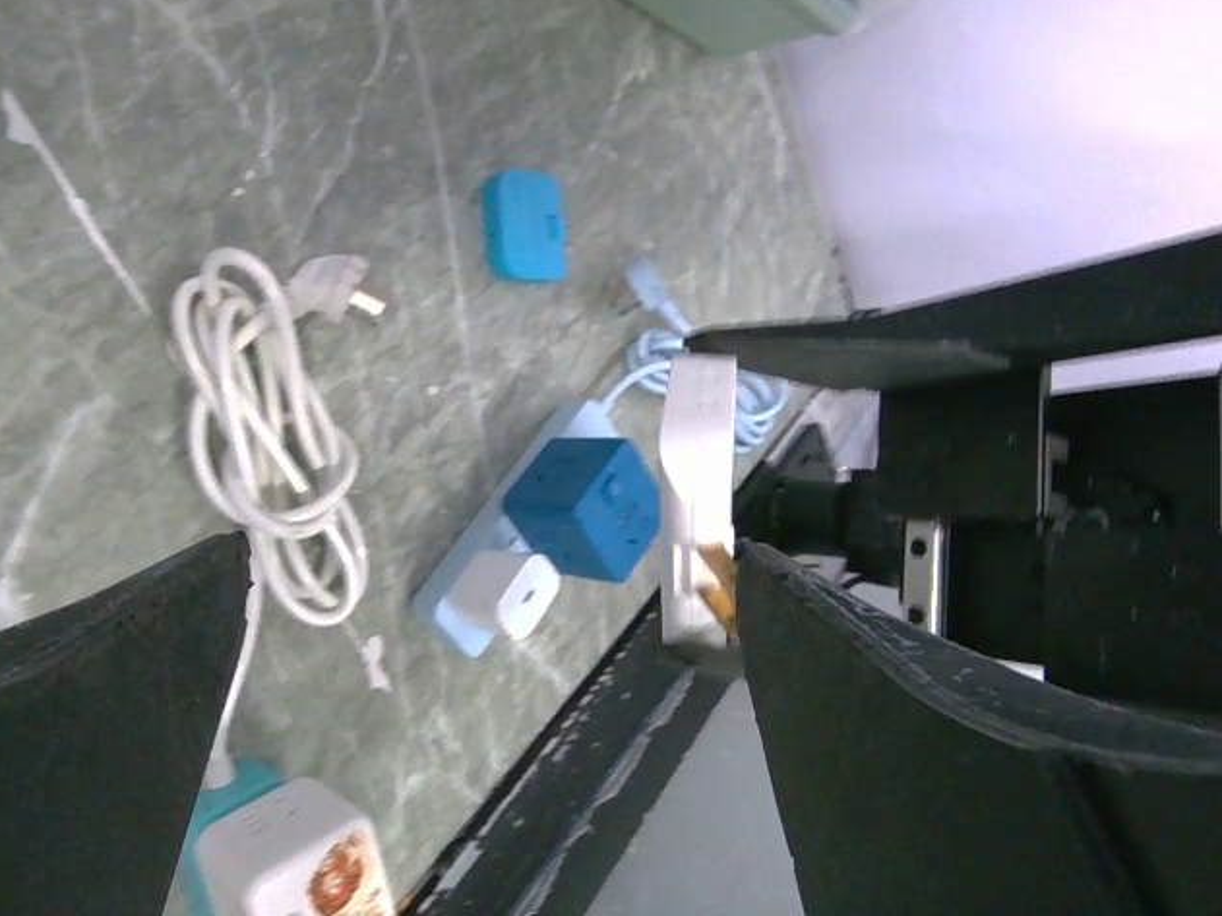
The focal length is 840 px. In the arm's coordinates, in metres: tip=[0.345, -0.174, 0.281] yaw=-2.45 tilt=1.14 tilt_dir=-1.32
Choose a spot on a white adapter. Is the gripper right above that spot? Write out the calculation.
White adapter: at (287, 853)
Spot straight below the gripper: (69, 526)
Offset right in the picture ≈ 0.062 m
Offset up in the picture ≈ -0.124 m
Picture right, in the arm's axes = (cos(yaw), sin(yaw)) = (cos(-2.45), sin(-2.45)) = (-0.770, -0.638)
Picture up, in the arm's axes = (-sin(yaw), cos(yaw)) = (0.638, -0.770)
Move = offset right × picture right + offset up × picture up = 0.062 × (-0.770, -0.638) + (-0.124) × (0.638, -0.770) = (-0.127, 0.056) m
Goal = tip + move = (0.345, -0.174) + (-0.127, 0.056) = (0.218, -0.118) m
Distance to move = √((-0.127)² + 0.056²) = 0.139 m
Lined up (within 0.02 m)? 0.139 ≥ 0.02, so no
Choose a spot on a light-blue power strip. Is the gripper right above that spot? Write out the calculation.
Light-blue power strip: at (578, 421)
Spot straight below the gripper: (69, 526)
Offset right in the picture ≈ 0.276 m
Offset up in the picture ≈ 0.066 m
Picture right, in the arm's axes = (cos(yaw), sin(yaw)) = (cos(-2.45), sin(-2.45)) = (-0.770, -0.638)
Picture up, in the arm's axes = (-sin(yaw), cos(yaw)) = (0.638, -0.770)
Move = offset right × picture right + offset up × picture up = 0.276 × (-0.770, -0.638) + 0.066 × (0.638, -0.770) = (-0.170, -0.227) m
Goal = tip + move = (0.345, -0.174) + (-0.170, -0.227) = (0.175, -0.401) m
Distance to move = √((-0.170)² + (-0.227)²) = 0.284 m
Lined up (within 0.02 m)? 0.284 ≥ 0.02, so no
